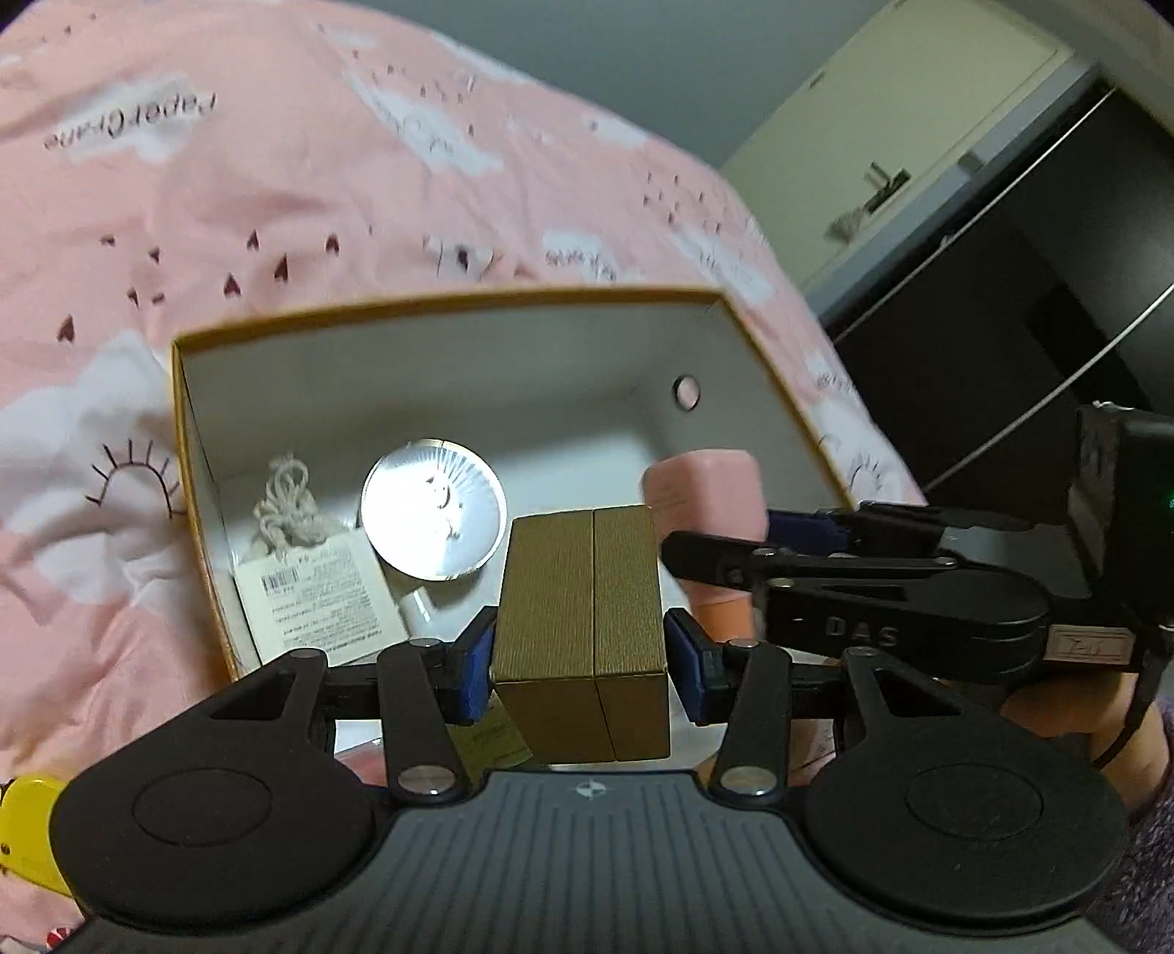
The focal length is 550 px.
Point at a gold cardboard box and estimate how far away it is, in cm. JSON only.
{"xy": [580, 680], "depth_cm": 11.5}
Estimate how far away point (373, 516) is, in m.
0.25
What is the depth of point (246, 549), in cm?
22.5
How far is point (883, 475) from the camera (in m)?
0.51
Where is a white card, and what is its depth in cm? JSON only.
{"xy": [323, 597], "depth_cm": 21.6}
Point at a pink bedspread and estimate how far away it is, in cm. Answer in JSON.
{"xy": [202, 160], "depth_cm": 28.2}
